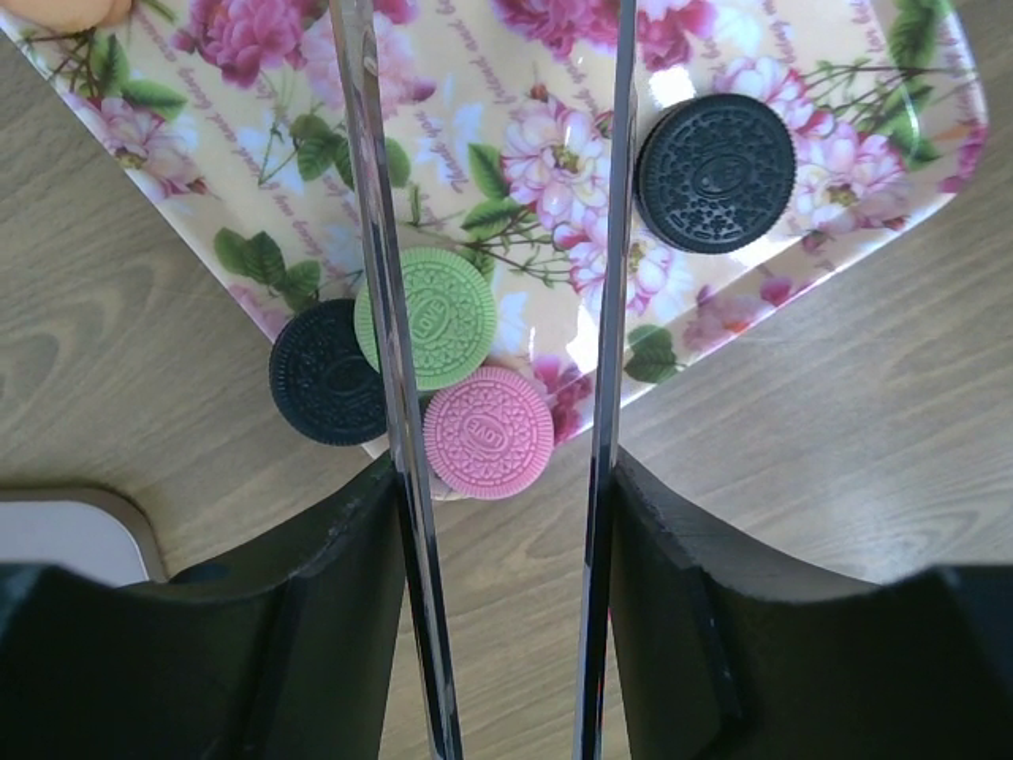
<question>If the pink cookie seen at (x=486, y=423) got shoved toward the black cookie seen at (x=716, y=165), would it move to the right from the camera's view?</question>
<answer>yes</answer>
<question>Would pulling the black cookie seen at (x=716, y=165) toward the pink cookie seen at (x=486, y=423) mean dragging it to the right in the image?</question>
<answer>no</answer>
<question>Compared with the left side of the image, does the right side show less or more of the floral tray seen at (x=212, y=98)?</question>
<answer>less</answer>
